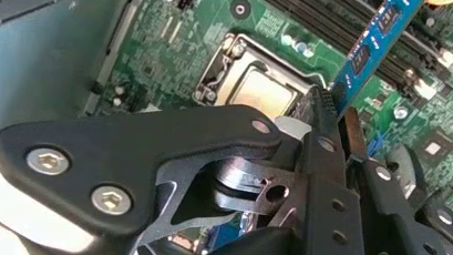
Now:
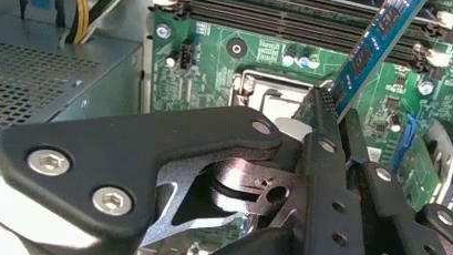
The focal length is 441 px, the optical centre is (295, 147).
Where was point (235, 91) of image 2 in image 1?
[222, 50]
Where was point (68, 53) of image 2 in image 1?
out of view
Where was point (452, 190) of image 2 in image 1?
hidden
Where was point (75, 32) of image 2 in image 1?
out of view
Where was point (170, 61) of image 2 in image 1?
out of view
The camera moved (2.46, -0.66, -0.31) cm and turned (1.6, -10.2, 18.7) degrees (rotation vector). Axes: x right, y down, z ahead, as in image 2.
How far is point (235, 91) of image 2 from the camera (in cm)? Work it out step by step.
Match in image 1: (222, 50)
Lens distortion: small
Corrected for the turn = (222, 50) rotated by (-1.6, 10.2, -18.7) degrees = (275, 80)
Parallax in x = 275 - 235 = 40 px
Pixels from centre = 275 - 295 = -20 px
Depth = (focal length * move right - pixels from centre * move ahead) / parallax = (441 * 2.46 - (-20) * (-0.31)) / 40 = (1084.86 - 6.2) / 40 = 1078.66 / 40 = 27.0 cm
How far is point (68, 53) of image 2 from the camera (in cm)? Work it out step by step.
Match in image 1: out of view, so can't triangulate
Depth by eye ≈ 23.6 cm
